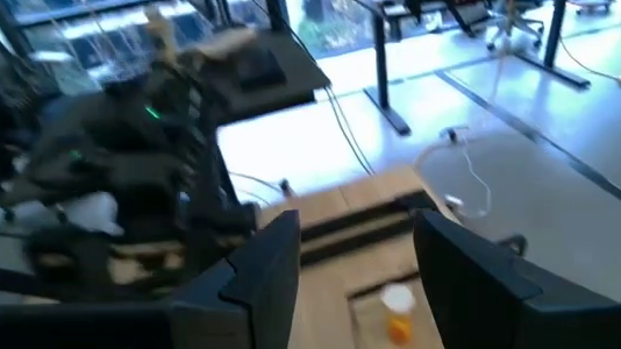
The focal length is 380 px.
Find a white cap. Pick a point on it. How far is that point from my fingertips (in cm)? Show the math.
Where the fingertips would meet: at (363, 223), depth ~ 10.9 cm
White cap: at (398, 299), depth ~ 33.2 cm
Ahead = object depth - fingertip depth = 33.2 - 10.9 = 22.3 cm
Right of the fingertips ~ 5.2 cm
Down from the fingertips ~ 10.5 cm
Straight-line distance = sqrt(ahead**2 + right**2 + down**2) = sqrt(22.3**2 + 5.2**2 + 10.5**2) = 25.2 cm
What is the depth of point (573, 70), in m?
2.871
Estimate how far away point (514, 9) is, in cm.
337.5
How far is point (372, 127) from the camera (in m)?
2.614
